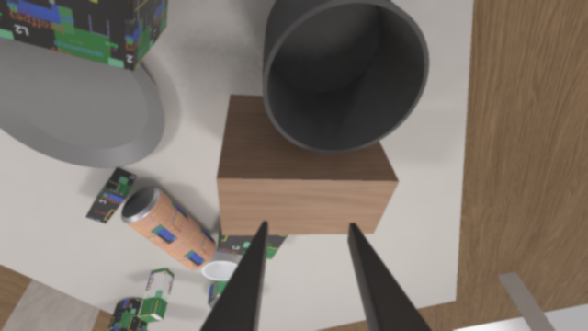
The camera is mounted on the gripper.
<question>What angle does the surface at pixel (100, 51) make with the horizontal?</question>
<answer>About 0 deg.</answer>
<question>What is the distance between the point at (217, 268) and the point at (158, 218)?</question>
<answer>About 19.6 centimetres.</answer>
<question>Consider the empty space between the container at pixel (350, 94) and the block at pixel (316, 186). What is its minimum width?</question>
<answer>About 0.5 centimetres.</answer>
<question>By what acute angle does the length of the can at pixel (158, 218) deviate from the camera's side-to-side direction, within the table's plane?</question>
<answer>About 69 deg.</answer>
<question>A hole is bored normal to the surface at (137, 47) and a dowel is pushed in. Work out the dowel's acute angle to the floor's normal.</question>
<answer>About 89 deg.</answer>
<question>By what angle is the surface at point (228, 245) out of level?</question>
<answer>About 0 deg.</answer>
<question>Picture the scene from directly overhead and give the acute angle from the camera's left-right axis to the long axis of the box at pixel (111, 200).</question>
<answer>About 47 deg.</answer>
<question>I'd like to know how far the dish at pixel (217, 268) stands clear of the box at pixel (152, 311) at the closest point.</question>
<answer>About 6.8 centimetres.</answer>
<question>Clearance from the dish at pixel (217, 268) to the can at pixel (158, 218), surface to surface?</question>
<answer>About 3.0 centimetres.</answer>
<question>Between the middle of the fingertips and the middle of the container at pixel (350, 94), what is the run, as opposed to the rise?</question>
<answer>About 5.5 centimetres.</answer>
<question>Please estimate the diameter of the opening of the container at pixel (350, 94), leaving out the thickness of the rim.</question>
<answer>About 10.3 centimetres.</answer>
